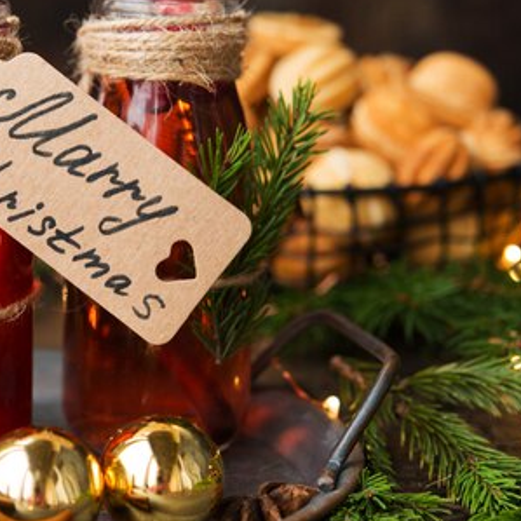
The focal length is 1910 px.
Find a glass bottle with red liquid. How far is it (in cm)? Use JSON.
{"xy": [101, 337], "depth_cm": 61.0}
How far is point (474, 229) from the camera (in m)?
0.796
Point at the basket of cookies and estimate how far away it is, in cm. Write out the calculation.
Position in the image: (392, 152)
Edge pixels: (243, 61), (514, 229)
Apparent size = sqrt((514 - 243)^2 + (229 - 61)^2) = 319 px
True size ≈ 13.5 cm
Distance from the camera = focal length * true size / apparent size = 1910 * 13.5 / 319 = 80.8 cm
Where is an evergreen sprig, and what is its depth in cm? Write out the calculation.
Position in the image: (267, 208)
Edge pixels: (218, 358), (302, 82)
Apparent size = sqrt((302 - 218)^2 + (358 - 82)^2) = 288 px
True size ≈ 9.1 cm
Distance from the camera = focal length * true size / apparent size = 1910 * 9.1 / 288 = 60.4 cm
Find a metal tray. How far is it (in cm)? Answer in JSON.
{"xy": [250, 464], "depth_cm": 60.4}
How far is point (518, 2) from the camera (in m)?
1.052
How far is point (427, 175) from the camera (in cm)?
79.7
